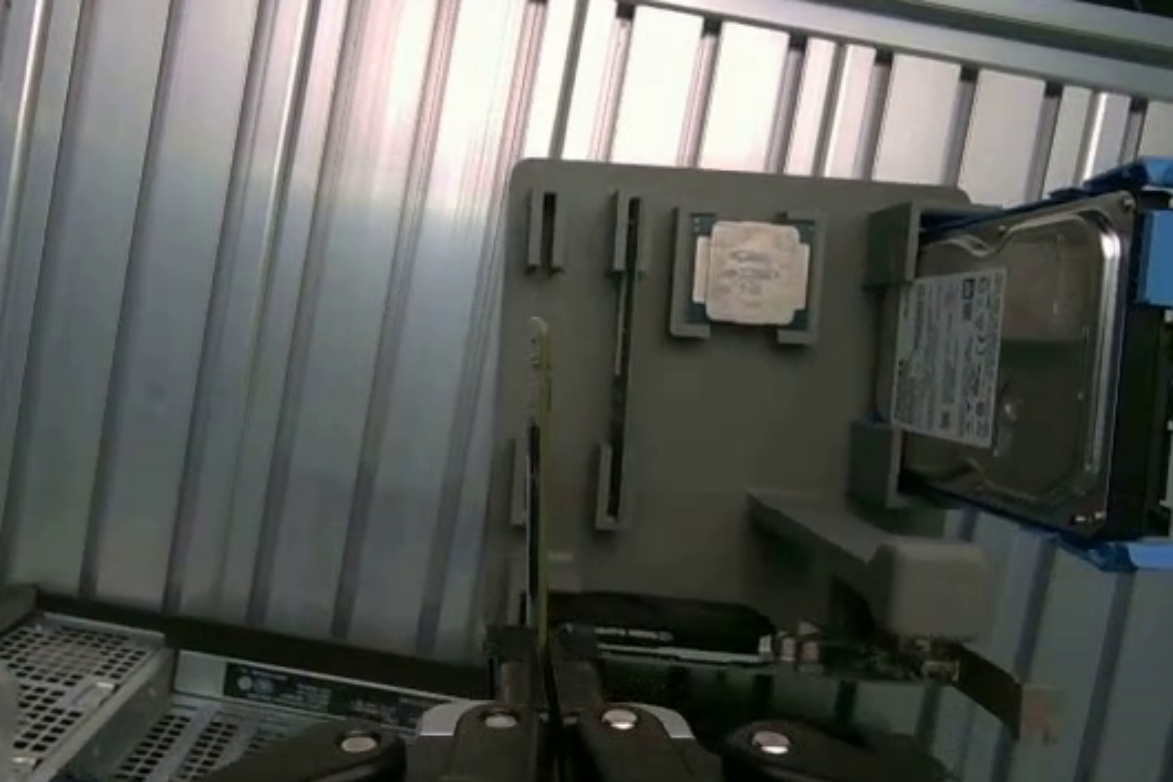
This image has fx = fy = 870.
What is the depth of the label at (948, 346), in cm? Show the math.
Real span ≈ 6.1 cm
Endpoints: (941, 436), (954, 275)
Span in pixels = √((954 − 941)² + (436 − 275)²) = 162 px
Depth = focal length × real span / span in pixels = 870 × 6.1 / 162 = 32.8 cm
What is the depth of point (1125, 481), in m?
0.246
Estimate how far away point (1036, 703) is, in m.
0.275
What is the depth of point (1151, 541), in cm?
24.1
